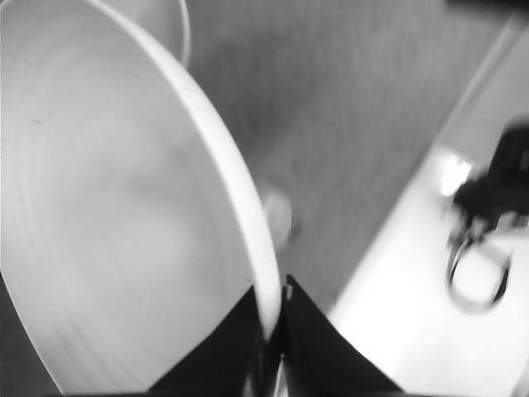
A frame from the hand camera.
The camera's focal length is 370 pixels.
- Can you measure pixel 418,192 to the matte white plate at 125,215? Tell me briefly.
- ~39.6 cm
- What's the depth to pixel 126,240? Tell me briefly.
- 17.4 cm from the camera.
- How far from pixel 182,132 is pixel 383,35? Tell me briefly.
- Looks like 50.2 cm.
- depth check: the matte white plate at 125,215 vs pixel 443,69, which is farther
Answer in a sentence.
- It's pixel 443,69.
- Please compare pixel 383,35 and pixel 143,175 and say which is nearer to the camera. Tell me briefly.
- Looks like pixel 143,175.
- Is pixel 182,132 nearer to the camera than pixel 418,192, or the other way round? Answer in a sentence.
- It looks like pixel 182,132 is nearer.
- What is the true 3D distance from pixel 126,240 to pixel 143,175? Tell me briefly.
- 3.5 cm
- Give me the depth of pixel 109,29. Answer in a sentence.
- It's about 13.1 cm away.
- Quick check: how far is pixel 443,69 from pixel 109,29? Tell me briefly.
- Roughly 52.9 cm in a straight line.
